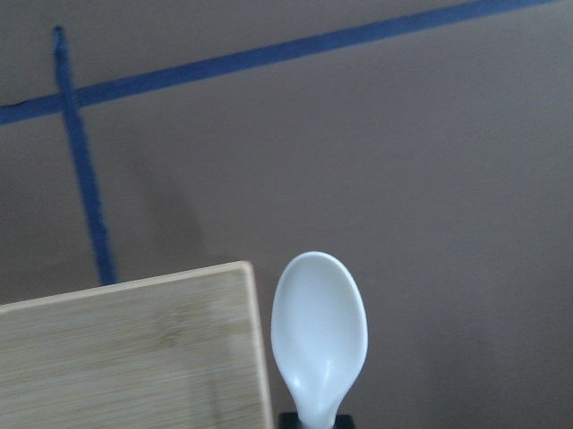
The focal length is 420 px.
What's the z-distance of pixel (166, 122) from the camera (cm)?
22.3 centimeters
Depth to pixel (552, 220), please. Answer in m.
0.247 meters
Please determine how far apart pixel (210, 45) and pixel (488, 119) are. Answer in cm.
16.4 centimeters
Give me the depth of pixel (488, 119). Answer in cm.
24.3 centimeters
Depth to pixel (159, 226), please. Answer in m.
0.222 meters
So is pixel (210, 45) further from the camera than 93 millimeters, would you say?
yes
